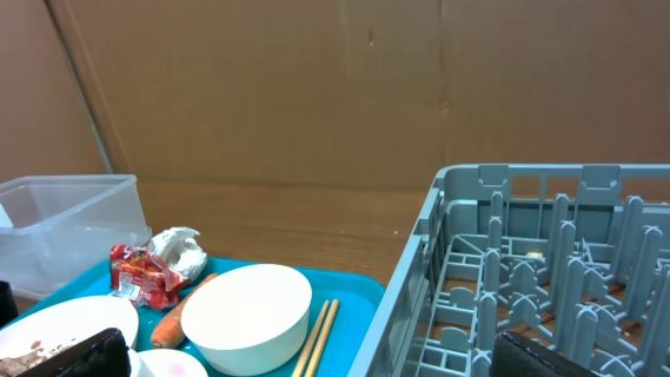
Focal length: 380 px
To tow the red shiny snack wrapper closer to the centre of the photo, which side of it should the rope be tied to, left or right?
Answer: right
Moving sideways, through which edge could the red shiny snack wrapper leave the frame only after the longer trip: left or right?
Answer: right
